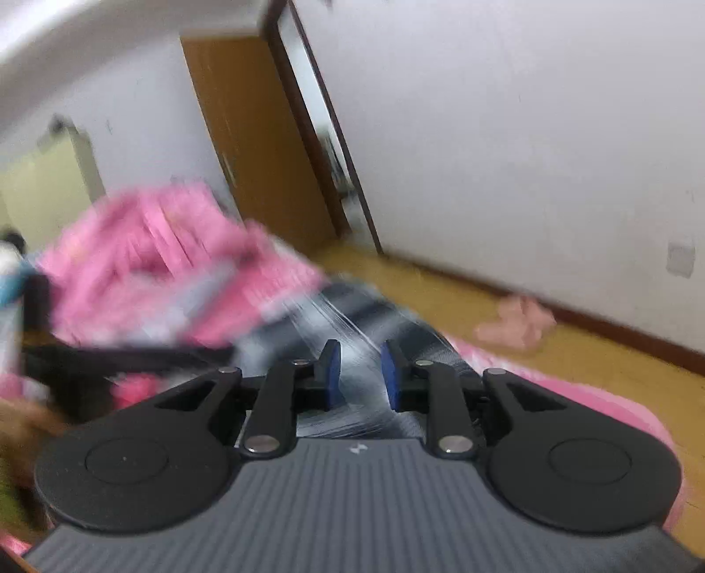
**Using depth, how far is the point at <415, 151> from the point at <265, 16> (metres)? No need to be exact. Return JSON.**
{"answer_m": 1.81}

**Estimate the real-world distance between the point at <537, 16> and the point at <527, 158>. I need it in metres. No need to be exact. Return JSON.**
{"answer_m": 0.43}

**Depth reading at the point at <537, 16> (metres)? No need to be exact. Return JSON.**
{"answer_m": 0.54}

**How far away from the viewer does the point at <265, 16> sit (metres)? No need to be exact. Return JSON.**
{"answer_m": 1.85}

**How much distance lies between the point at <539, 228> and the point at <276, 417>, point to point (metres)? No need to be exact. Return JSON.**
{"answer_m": 1.04}

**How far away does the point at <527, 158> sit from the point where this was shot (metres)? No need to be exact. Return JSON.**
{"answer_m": 0.83}

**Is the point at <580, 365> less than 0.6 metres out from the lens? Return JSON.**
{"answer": false}

